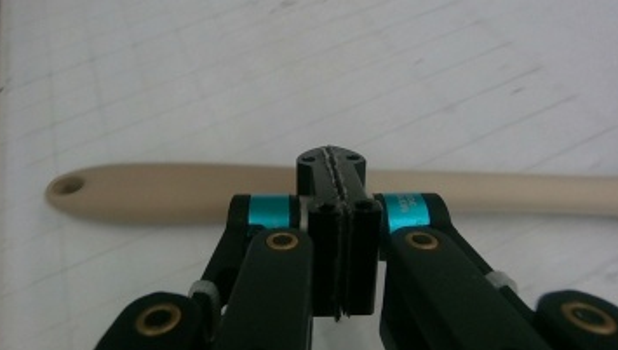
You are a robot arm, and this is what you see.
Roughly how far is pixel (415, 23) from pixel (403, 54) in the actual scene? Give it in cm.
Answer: About 2.4 centimeters, straight-line.
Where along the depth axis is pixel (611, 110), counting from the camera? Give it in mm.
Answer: Looks like 156 millimeters.
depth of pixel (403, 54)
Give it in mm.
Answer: The camera is 180 millimeters from pixel (403, 54).
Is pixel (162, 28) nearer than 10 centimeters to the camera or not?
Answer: nope
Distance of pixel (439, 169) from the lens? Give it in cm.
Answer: 14.6 centimeters from the camera.
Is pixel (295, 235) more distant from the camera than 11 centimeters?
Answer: nope
